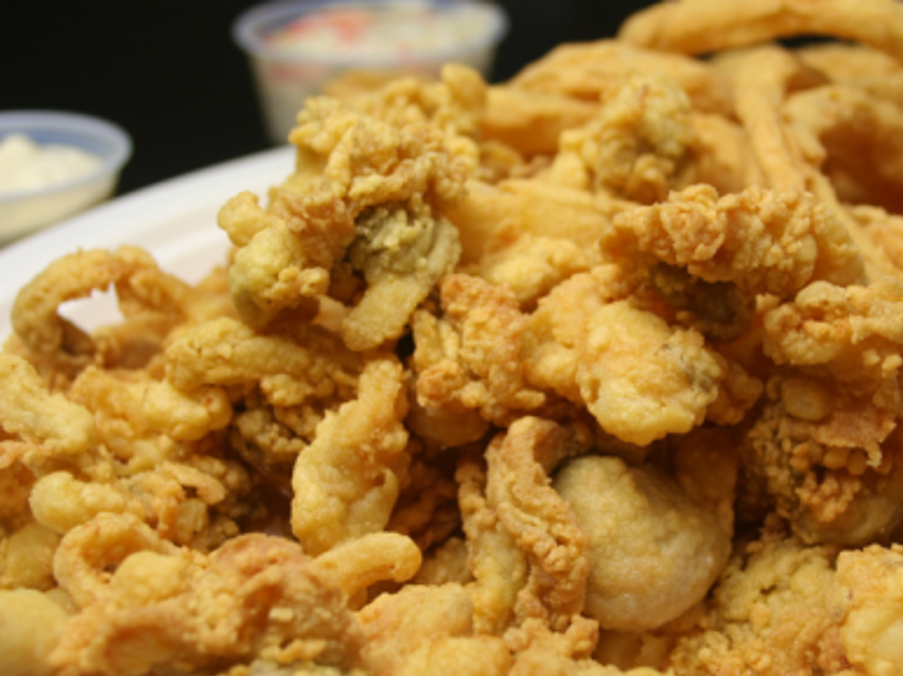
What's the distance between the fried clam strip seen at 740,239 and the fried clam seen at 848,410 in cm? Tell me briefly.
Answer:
Approximately 4.1 centimetres.
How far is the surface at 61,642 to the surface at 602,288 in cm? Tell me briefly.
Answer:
Just about 12.5 centimetres.
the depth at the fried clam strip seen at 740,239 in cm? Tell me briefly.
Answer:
The camera is 26.0 centimetres from the fried clam strip seen at 740,239.
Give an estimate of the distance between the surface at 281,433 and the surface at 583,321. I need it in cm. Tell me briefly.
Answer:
approx 6.6 centimetres
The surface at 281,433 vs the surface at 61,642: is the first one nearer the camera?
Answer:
No
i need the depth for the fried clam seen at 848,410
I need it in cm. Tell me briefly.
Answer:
Estimated at 27.1 centimetres.
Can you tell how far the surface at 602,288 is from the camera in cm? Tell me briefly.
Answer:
Around 28.7 centimetres.
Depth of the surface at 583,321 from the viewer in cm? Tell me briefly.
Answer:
Somewhere near 28.4 centimetres.
